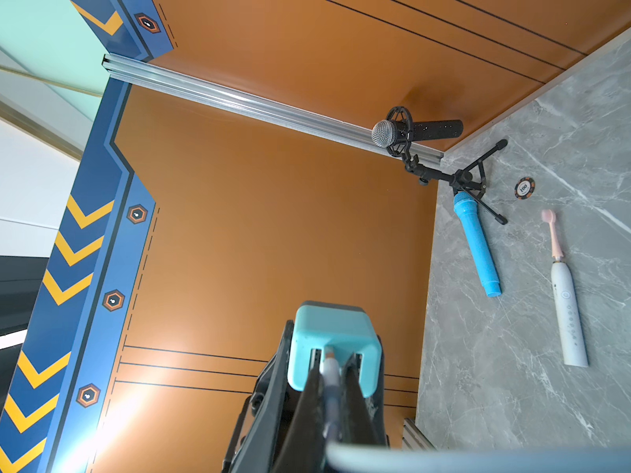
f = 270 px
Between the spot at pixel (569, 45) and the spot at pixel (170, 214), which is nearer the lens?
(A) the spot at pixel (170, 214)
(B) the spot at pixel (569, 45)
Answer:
B
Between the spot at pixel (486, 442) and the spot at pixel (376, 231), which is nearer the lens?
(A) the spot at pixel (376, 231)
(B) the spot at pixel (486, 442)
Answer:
B
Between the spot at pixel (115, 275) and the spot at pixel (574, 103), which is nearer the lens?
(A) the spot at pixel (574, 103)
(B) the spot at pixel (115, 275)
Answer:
A
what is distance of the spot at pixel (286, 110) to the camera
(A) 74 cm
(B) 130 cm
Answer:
A
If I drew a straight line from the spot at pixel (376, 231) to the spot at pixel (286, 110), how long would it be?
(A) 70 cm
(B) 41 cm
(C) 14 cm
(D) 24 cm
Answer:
B
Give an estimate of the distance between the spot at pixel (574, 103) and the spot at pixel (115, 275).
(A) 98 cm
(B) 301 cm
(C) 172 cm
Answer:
A
